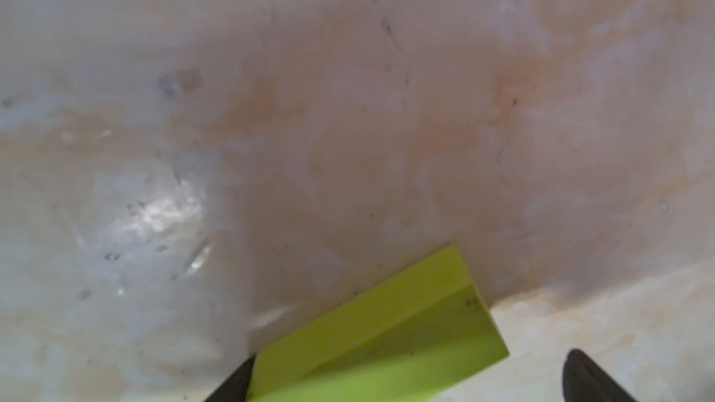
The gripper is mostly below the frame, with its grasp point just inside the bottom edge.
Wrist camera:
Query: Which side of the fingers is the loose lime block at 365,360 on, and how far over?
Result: 1.1 centimeters to the left
